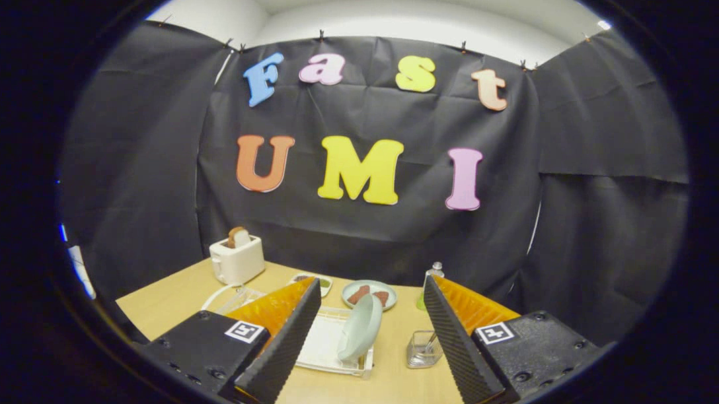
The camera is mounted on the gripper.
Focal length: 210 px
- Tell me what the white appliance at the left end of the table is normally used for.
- Toasting bread
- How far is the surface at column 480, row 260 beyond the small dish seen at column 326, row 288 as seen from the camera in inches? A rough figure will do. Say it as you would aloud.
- five inches
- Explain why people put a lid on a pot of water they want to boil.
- The lid traps heat so the water boils faster.
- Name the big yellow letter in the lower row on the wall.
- The letter M
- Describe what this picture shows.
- A two-jawed gripper reaches over a wooden table with a toaster, plates and a white rack, in front of a black curtain with colourful letters spelling "Fast UMI".
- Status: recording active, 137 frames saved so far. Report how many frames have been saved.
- 137 frames
